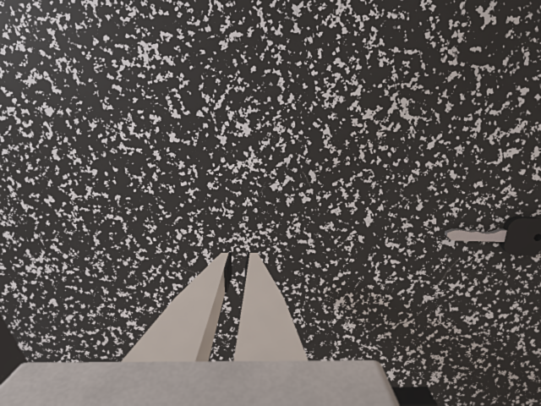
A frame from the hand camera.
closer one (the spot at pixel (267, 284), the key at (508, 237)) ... the spot at pixel (267, 284)
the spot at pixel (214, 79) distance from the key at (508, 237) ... 17.0 cm
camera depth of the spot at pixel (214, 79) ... 16.7 cm
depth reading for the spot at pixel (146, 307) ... 20.1 cm
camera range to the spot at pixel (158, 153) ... 17.7 cm
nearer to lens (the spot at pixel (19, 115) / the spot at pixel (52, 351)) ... the spot at pixel (19, 115)
